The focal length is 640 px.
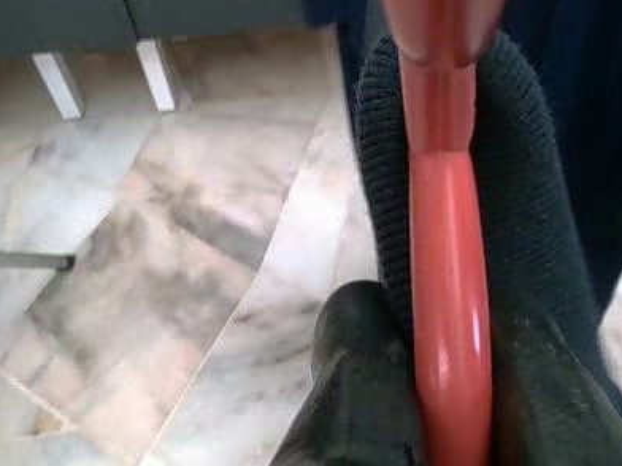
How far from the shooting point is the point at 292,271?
1.009m

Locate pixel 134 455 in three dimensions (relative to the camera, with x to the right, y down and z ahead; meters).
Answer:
(-0.233, 0.293, 0.839)

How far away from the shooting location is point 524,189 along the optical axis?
9.7cm

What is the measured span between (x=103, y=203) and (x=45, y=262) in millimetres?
191

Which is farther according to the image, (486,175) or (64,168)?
(64,168)

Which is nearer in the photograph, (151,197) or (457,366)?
(457,366)

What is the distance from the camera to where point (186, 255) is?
105.4 cm

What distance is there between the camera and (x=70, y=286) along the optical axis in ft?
3.408

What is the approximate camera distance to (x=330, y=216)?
1.077 metres

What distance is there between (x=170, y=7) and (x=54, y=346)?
0.556 metres

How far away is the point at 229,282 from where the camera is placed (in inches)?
39.69

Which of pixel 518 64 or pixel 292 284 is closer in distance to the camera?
pixel 518 64

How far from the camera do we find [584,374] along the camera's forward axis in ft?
0.222

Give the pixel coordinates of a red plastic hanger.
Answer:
(451, 281)

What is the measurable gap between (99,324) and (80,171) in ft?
1.182

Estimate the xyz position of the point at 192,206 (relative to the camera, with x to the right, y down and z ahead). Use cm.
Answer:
(-20.6, -4.6, 112.5)

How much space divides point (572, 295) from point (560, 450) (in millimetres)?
52

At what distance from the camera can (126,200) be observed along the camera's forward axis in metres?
1.154
